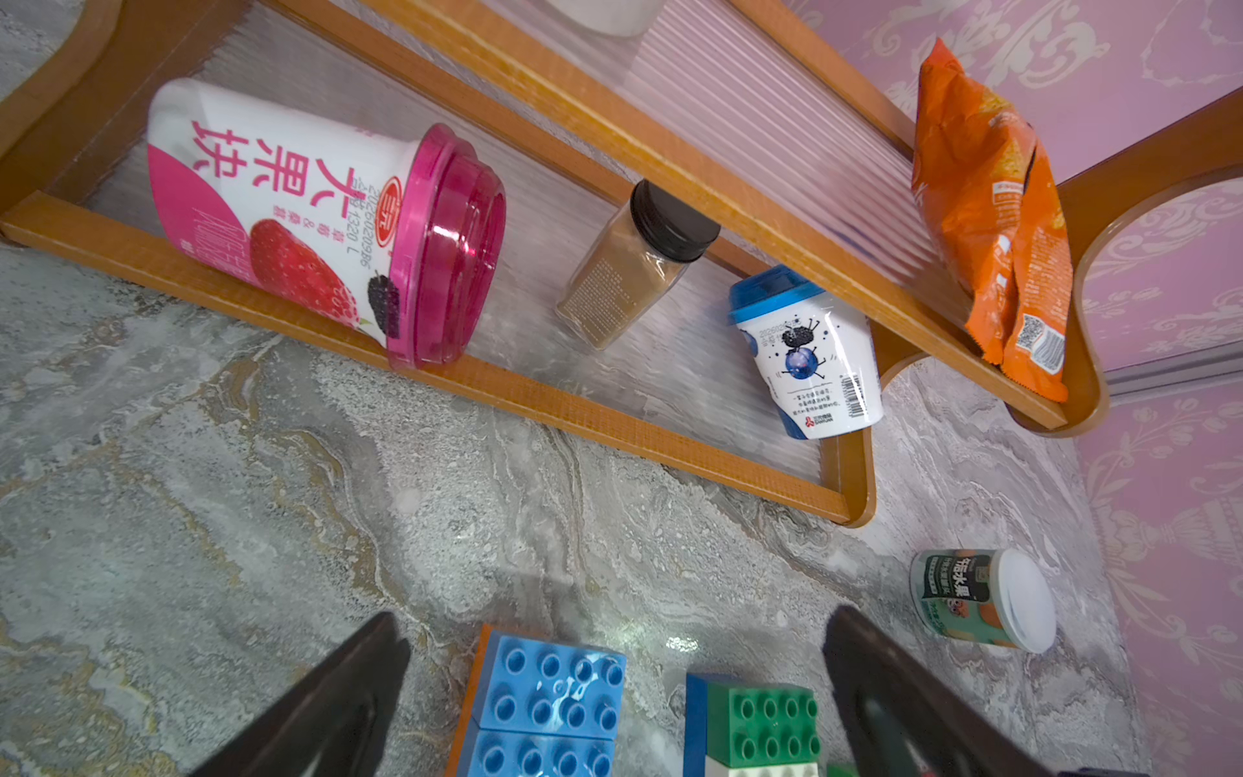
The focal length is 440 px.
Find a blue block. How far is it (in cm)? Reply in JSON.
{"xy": [550, 689], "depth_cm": 19.0}
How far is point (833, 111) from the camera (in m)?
0.23
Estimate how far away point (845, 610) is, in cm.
9.1
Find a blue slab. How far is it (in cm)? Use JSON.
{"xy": [696, 681], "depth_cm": 25.5}
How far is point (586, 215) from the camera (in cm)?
31.8
